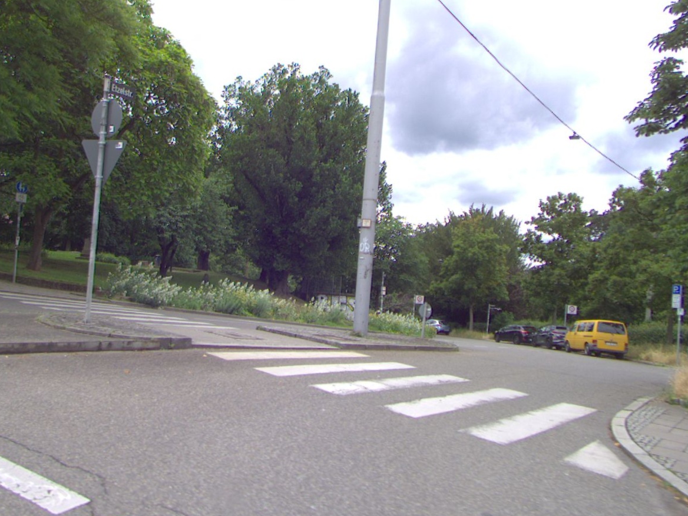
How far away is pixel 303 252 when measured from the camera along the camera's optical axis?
1358 inches

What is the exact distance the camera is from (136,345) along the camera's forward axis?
7735mm

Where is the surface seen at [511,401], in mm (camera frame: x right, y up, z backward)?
(2440, -2033, -8900)

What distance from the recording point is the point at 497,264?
180ft

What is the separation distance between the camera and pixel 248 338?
11.1 m

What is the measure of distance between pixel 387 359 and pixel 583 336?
2490cm

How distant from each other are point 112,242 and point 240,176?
30.2ft

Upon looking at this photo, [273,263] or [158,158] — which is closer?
[158,158]

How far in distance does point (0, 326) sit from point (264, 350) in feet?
13.8

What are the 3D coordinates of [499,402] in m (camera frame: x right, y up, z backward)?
(2.19, -1.98, -8.61)

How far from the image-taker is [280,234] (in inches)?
1379

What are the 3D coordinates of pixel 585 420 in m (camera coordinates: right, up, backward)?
(3.18, -2.08, -8.14)

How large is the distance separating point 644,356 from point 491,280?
89.1 feet

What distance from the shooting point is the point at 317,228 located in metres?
32.9

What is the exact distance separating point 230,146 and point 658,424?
1102 inches

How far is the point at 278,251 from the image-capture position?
36487 mm

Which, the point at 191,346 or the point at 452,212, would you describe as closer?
the point at 191,346

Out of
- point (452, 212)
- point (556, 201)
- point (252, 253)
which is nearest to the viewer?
point (252, 253)

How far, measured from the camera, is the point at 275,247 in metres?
35.9

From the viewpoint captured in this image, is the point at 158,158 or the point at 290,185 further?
the point at 290,185

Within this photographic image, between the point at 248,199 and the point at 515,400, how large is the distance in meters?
32.5

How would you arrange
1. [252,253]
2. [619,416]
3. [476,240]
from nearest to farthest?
[619,416] < [252,253] < [476,240]

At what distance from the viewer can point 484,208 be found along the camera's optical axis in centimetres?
6836
